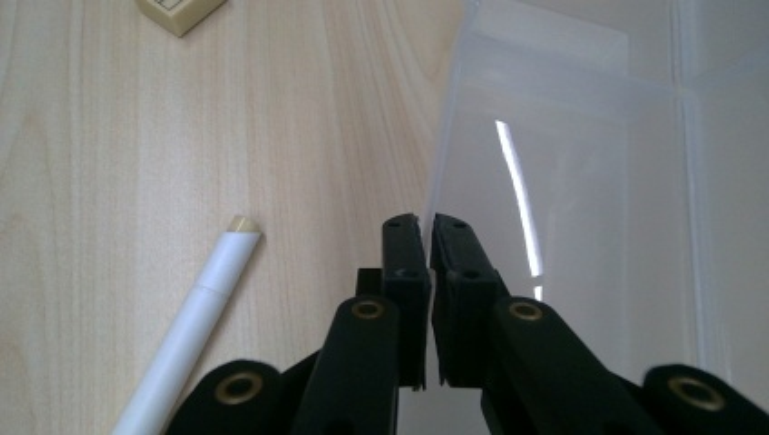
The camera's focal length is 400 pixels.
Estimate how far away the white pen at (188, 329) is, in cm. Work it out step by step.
Real span ≈ 1.2 cm
Edge pixels: (173, 322), (207, 339)
Apparent span = sqrt((207 - 173)^2 + (339 - 322)^2) = 38 px
Depth = focal length * real span / apparent span = 400 * 1.2 / 38 = 12.6 cm
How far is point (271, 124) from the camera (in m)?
0.170
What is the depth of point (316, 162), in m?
0.168
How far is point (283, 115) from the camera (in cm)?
17.3
